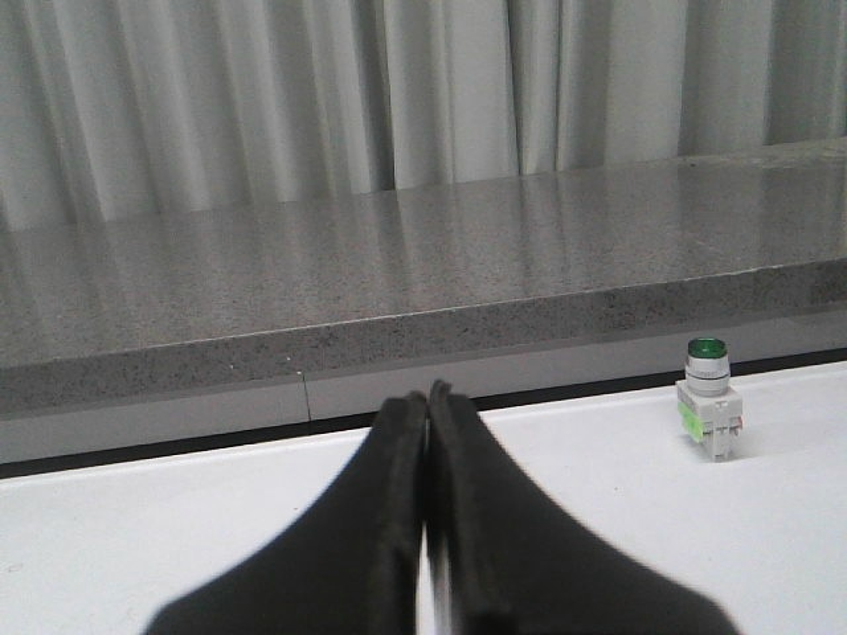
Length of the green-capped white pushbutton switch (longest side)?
3.4 in.
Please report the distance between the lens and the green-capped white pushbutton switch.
17.2 in.
